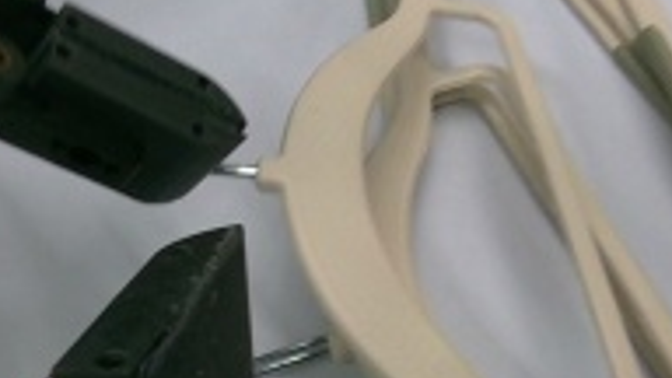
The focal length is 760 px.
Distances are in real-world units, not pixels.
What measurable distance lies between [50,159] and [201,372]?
0.079 metres

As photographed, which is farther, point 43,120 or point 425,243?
point 425,243

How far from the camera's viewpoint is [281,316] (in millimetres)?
192

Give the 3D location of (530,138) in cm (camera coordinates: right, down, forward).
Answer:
(5.8, -1.5, 22.2)

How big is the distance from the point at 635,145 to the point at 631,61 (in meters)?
0.035

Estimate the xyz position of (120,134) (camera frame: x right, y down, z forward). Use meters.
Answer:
(-0.039, -0.010, 0.147)

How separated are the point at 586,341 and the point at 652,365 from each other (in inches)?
0.65

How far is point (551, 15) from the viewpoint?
0.267 metres

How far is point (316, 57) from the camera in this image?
26.1 centimetres

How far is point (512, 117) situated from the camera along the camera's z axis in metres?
0.229

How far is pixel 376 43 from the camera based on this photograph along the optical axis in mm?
206

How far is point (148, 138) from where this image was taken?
0.479 ft

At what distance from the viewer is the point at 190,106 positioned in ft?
0.496

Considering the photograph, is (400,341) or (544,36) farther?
(544,36)

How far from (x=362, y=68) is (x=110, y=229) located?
83 millimetres

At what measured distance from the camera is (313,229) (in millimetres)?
161

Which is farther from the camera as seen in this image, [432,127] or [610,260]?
[432,127]
